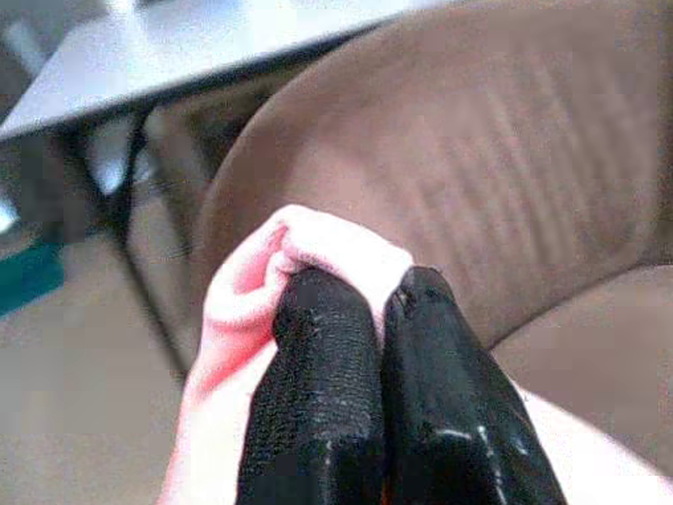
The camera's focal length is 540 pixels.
For this image, determine the depth of the spot at pixel [612, 487]. Answer in a sentence.
Answer:
The camera is 98 millimeters from the spot at pixel [612, 487].
If I'm looking through this camera, how far away is the spot at pixel [637, 499]? Tell me briefly.
Answer:
Looks like 98 millimeters.
Find the distance between the spot at pixel [204, 73] and the camera. Tell me briefly.
Answer:
Estimated at 689 millimeters.
Estimate the distance between the camera and the spot at pixel [27, 115]. Answer in a sentence.
Answer:
The spot at pixel [27, 115] sits about 703 millimeters away.
